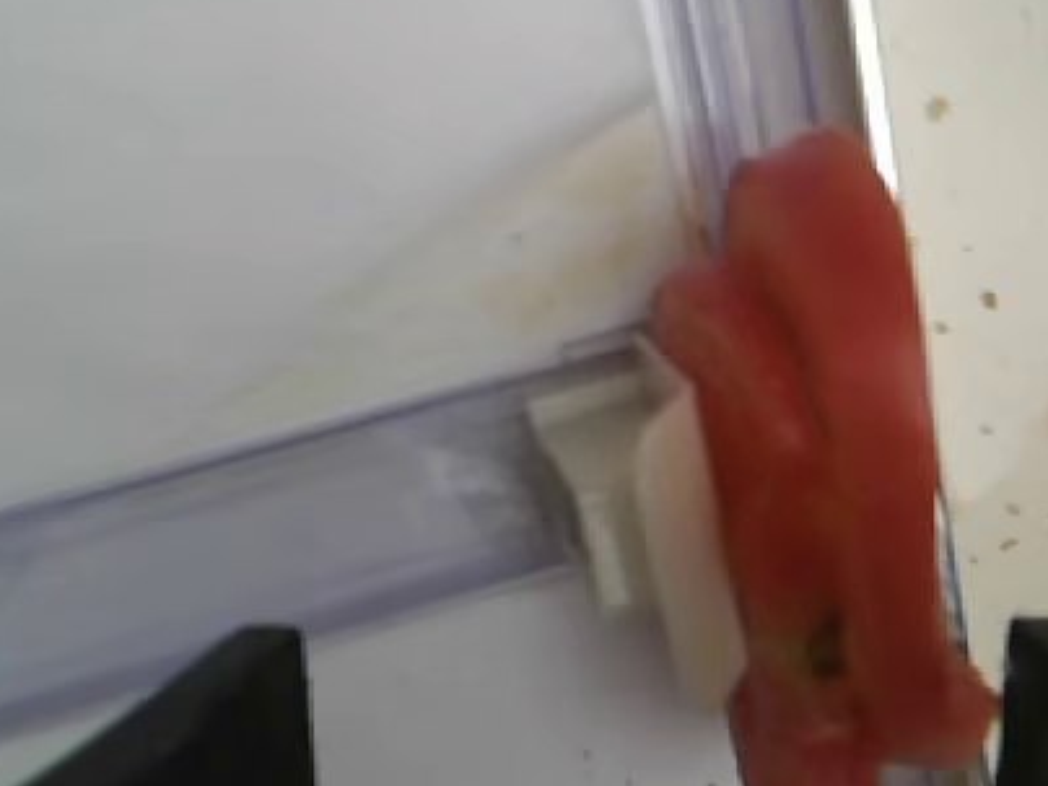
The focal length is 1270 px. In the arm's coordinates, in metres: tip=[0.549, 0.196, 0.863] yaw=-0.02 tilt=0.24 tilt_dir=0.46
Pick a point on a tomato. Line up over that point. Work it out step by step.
Tomato: pixel (792, 330)
Spot straight below the gripper: (581, 552)
Gap right in the picture ≈ 0.023 m
Gap up in the picture ≈ 0.030 m
Picture right, in the arm's axes = (cos(yaw), sin(yaw)) = (cos(-0.02), sin(-0.02)) = (1.000, -0.020)
Picture up, in the arm's axes = (-sin(yaw), cos(yaw)) = (0.020, 1.000)
Move = gap right · picture right + gap up · picture up = 0.023 · (1.000, -0.020) + 0.030 · (0.020, 1.000) = (0.024, 0.030) m
Target = tip + move = (0.549, 0.196) + (0.024, 0.030) = (0.573, 0.226) m
Length of the move = √(0.024² + 0.030²) = 0.038 m
Lined up before the move (within 0.02 m)? 0.038 ≥ 0.02, so no
